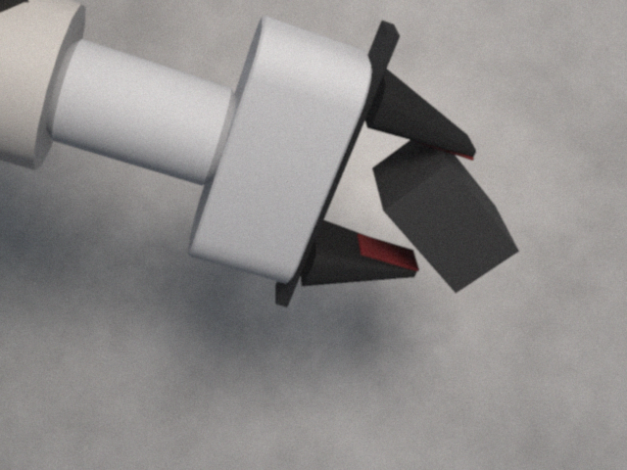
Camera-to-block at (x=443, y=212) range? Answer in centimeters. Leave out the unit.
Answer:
33.4
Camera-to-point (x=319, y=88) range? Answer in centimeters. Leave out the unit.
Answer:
30.5
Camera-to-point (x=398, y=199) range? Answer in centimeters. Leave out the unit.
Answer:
33.0
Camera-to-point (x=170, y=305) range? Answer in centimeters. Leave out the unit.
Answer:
60.8
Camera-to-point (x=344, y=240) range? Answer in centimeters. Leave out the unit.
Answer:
36.2
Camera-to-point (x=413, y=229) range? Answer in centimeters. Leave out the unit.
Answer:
33.7
